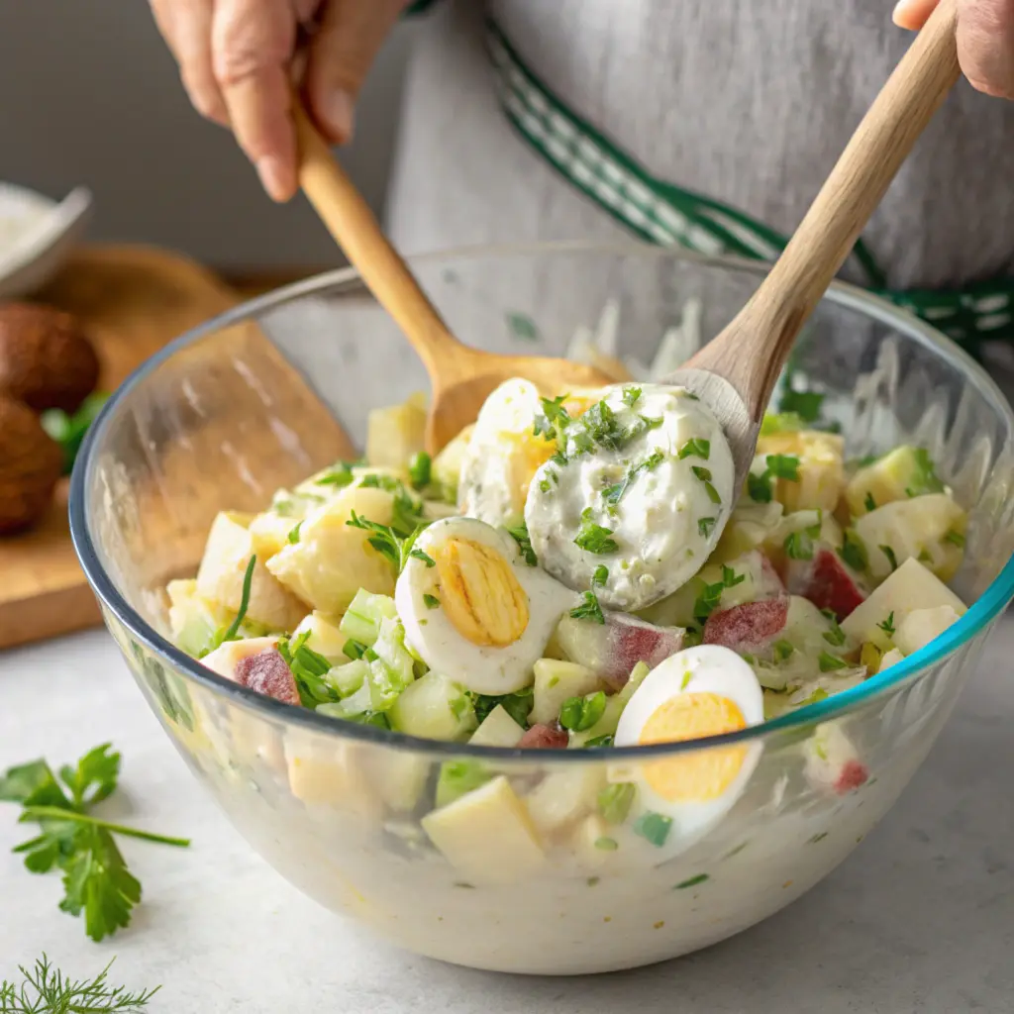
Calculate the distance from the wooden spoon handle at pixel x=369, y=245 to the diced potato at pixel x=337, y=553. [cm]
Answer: Somewhere around 12.3 cm.
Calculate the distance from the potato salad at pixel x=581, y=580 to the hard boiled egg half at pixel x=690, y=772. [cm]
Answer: Somewhere around 9.1 cm.
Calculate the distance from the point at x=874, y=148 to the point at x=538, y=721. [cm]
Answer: Somewhere around 17.7 cm.
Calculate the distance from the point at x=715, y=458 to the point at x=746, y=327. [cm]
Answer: Somewhere around 4.4 cm.
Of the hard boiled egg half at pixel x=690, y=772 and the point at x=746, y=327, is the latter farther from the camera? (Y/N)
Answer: Y
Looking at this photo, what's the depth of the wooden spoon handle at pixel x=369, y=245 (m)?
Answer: Depth: 0.638 m.
